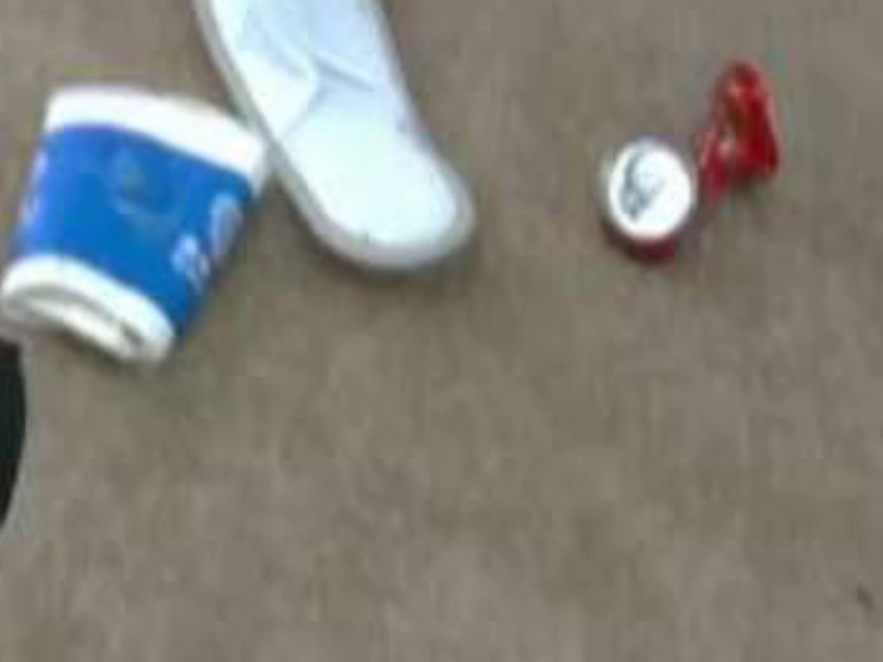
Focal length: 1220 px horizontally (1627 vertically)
**Could a parallel gripper set to 0.2 meters close around the blue cup?**
Yes.

**What depth does the camera see the blue cup at?**
0.591 meters.

